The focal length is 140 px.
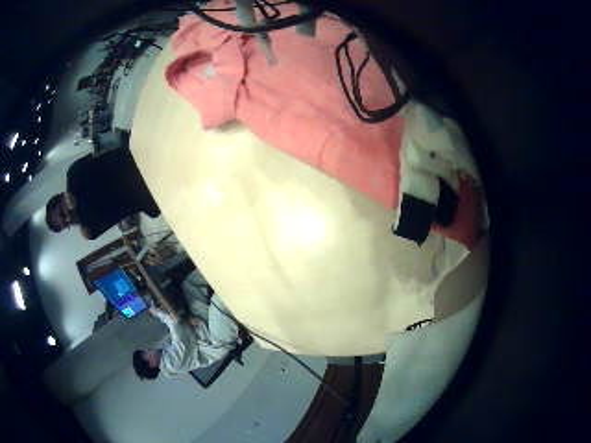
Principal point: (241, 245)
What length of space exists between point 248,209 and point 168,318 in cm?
108.8

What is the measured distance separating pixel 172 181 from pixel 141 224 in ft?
11.894

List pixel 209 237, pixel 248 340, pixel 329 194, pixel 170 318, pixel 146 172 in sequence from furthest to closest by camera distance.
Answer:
pixel 248 340 → pixel 170 318 → pixel 146 172 → pixel 209 237 → pixel 329 194

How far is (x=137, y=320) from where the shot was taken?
1690mm

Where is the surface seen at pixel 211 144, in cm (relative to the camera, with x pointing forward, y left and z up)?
(15.4, 3.9, 13.3)

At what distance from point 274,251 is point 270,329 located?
20.6 cm

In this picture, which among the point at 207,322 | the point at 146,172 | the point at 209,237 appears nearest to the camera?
the point at 209,237

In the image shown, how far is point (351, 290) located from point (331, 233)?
7.8 cm

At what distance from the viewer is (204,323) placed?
100.1 centimetres

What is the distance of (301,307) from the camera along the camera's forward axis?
0.191 meters

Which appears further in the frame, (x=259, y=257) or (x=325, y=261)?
(x=259, y=257)

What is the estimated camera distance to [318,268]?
0.487 feet

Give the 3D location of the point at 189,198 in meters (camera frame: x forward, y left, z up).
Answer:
(0.232, 0.094, 0.085)

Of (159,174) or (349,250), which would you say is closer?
(349,250)

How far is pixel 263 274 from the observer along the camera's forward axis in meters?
0.209

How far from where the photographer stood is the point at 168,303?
83.3 cm

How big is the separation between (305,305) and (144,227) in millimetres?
3635

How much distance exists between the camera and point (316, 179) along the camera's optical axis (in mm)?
110

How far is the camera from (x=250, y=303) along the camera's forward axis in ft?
0.890

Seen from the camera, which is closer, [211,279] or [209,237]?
[209,237]

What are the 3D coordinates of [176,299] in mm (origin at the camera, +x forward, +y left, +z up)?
(1439, 748, -628)

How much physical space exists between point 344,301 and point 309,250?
0.087 meters

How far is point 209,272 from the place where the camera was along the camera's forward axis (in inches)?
12.28
